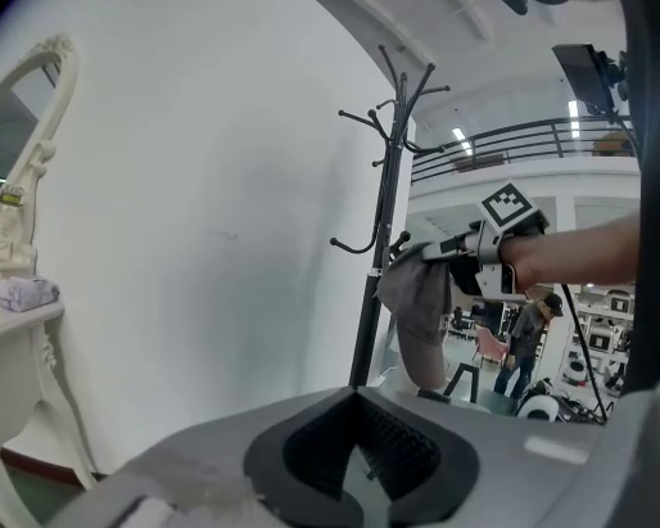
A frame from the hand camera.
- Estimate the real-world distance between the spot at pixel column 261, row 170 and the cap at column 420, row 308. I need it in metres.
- Close to 0.619 m.
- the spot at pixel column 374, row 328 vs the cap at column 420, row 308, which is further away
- the spot at pixel column 374, row 328
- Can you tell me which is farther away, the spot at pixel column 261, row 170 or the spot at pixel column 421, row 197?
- That would be the spot at pixel column 421, row 197.
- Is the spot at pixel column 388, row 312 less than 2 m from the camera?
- Yep
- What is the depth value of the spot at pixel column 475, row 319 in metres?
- It's 5.034 m away.
